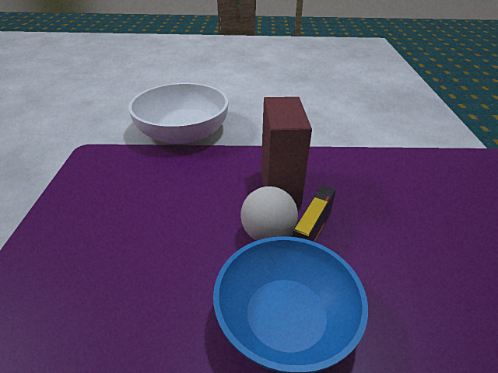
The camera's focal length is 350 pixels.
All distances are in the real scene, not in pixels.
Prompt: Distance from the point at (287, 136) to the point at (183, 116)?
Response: 0.195m

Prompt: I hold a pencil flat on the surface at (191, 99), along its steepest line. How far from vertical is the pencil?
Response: 32 deg

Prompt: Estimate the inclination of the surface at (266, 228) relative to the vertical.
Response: 16 deg

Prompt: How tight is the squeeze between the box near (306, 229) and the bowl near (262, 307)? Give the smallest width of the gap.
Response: 0.005m

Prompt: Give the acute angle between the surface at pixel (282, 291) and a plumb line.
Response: 90 deg

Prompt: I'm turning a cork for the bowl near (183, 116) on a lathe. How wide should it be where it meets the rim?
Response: 0.101m

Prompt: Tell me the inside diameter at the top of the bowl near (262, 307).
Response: 0.082m

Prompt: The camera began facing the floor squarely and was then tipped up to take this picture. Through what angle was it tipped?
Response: 51 deg

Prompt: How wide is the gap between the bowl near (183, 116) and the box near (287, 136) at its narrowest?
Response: 0.065m

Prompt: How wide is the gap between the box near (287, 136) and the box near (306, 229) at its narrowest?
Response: 0.013m

